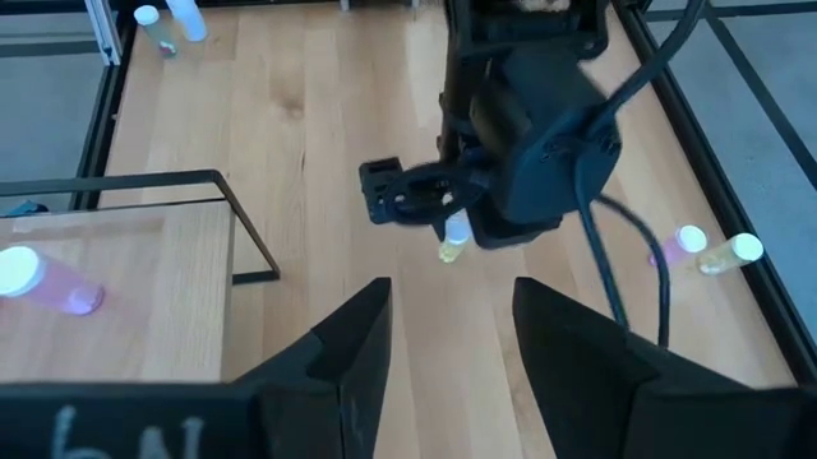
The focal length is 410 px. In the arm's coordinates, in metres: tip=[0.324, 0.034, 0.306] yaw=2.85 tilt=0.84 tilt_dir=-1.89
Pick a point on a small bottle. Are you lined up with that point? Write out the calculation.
Small bottle: pixel (38, 278)
Where the gripper would land, going straight down: (409, 398)
Gap right in the image: about -0.209 m
Gap up in the image: about 0.043 m
Image right, in the arm's axes = (cos(yaw), sin(yaw)) = (cos(2.85), sin(2.85)) = (-0.958, 0.287)
Image up, in the arm's axes = (-sin(yaw), cos(yaw)) = (-0.287, -0.958)
Move = gap right * image right + gap up * image up = -0.209 * (-0.958, 0.287) + 0.043 * (-0.287, -0.958) = (0.188, -0.101) m
New position = tip + move = (0.324, 0.034) + (0.188, -0.101) = (0.512, -0.067) m
Distance to move = sqrt(0.188^2 + (-0.101)^2) = 0.213 m
Lined up (within 0.02 m)? 0.213 >= 0.02, so no
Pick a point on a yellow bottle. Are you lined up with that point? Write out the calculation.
Yellow bottle: pixel (452, 244)
Where the gripper would land, going straight down: (409, 398)
Gap right in the image: about 0.041 m
Gap up in the image: about 0.138 m
Image right, in the arm's axes = (cos(yaw), sin(yaw)) = (cos(2.85), sin(2.85)) = (-0.958, 0.287)
Image up, in the arm's axes = (-sin(yaw), cos(yaw)) = (-0.287, -0.958)
Move = gap right * image right + gap up * image up = 0.041 * (-0.958, 0.287) + 0.138 * (-0.287, -0.958) = (-0.079, -0.120) m
New position = tip + move = (0.324, 0.034) + (-0.079, -0.120) = (0.245, -0.086) m
Distance to move = sqrt((-0.079)^2 + (-0.120)^2) = 0.144 m
Lined up (within 0.02 m)? 0.144 >= 0.02, so no
